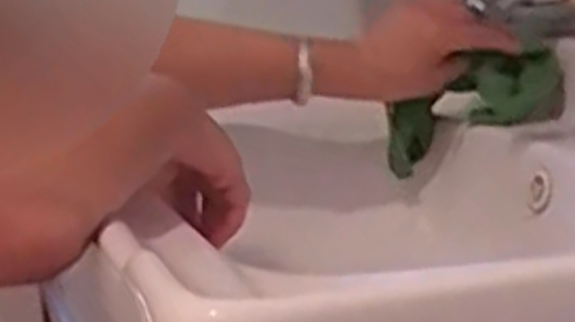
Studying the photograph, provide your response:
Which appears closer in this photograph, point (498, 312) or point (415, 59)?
point (498, 312)

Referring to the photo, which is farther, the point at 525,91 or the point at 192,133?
the point at 525,91

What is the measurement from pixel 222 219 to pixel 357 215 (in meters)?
0.262

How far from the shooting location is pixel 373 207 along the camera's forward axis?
103.2 cm

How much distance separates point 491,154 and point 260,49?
0.740 ft

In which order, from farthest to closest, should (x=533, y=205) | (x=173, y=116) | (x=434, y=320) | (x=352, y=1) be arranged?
(x=352, y=1), (x=533, y=205), (x=173, y=116), (x=434, y=320)

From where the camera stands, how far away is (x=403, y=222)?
1025mm

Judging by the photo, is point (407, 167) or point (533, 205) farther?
point (407, 167)

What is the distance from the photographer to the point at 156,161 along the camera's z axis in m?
0.672

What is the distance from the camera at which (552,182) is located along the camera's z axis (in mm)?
846

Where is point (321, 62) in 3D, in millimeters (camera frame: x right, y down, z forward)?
(27, -80, 945)

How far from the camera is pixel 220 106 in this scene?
0.943m

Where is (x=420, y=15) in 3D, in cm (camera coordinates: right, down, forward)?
(10.4, -11.4, 92.3)

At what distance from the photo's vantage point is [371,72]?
0.953 meters

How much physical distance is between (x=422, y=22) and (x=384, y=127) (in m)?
0.116

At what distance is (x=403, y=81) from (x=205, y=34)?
0.193 metres

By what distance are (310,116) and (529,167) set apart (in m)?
0.191

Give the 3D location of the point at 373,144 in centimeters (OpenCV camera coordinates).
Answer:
(7.4, -1.5, 101.2)

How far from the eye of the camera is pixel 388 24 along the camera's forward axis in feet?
3.053

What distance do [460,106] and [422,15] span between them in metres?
0.172

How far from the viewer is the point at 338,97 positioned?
0.967m

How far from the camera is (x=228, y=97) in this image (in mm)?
953

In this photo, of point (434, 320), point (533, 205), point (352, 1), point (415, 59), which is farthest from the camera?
point (352, 1)
